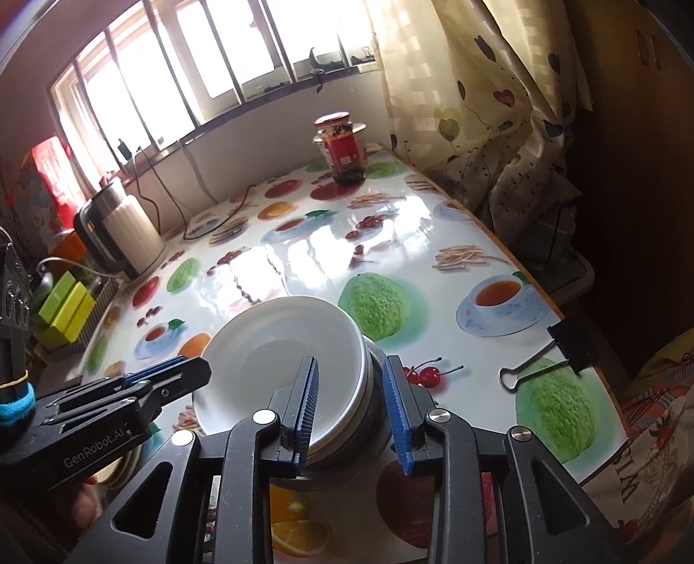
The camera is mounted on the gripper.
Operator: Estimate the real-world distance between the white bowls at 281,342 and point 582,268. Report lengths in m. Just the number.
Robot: 0.819
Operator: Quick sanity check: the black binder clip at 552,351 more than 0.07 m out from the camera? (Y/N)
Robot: Y.
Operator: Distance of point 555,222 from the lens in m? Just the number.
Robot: 0.526
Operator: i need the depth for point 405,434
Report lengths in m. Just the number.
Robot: 0.069
